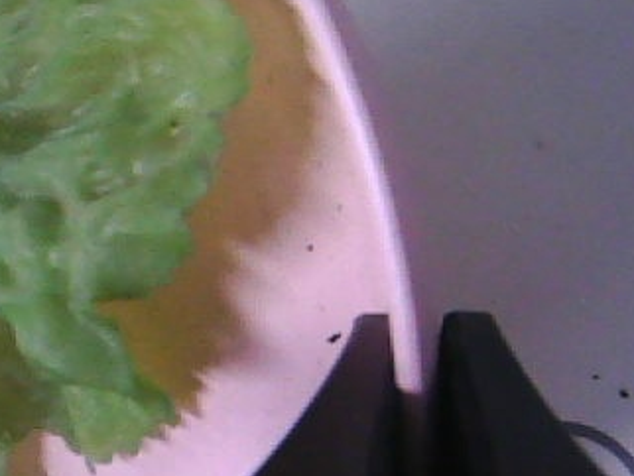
- depth from camera for the pink plate at (367, 176)
(in millimeters)
- That's 127 millimetres.
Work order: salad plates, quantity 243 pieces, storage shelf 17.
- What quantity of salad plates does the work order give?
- 243 pieces
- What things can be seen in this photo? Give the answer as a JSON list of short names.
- ["green lettuce", "pink plate", "grey surface", "black gripper fingers", "dark specks", "dark curved line"]
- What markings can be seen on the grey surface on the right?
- It has a few small dark specks scattered on it.
- Camera-to-spot at (540, 36) range? (in millimeters)
- 201 millimetres from the camera.
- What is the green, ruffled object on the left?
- Lettuce, or a lettuce-like leaf
- Please tell me whether the spot at (276, 258) or the spot at (473, 345) is farther from the camera.
- The spot at (276, 258) is more distant.
